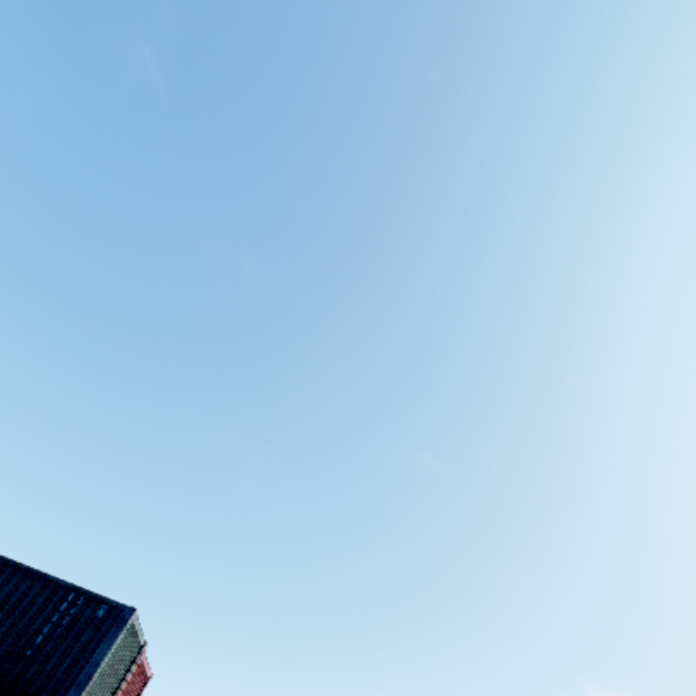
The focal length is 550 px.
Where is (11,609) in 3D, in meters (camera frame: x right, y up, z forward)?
(-7.15, -5.74, 11.97)

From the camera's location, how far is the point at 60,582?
12.5 meters

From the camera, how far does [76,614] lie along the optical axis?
1204 centimetres

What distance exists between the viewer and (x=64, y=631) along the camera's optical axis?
1177 centimetres

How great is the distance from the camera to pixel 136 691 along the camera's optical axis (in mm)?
15178

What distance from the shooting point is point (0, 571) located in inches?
493

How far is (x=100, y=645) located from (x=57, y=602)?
1.42m

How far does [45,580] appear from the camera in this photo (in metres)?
12.5

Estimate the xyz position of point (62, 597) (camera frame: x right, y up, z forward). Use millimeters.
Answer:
(-6252, -5664, 12282)

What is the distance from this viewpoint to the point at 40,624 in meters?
11.8

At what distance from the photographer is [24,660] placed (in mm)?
11246

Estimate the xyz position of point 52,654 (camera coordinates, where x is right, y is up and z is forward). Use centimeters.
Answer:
(-610, -650, 1143)

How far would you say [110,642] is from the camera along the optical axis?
11697mm
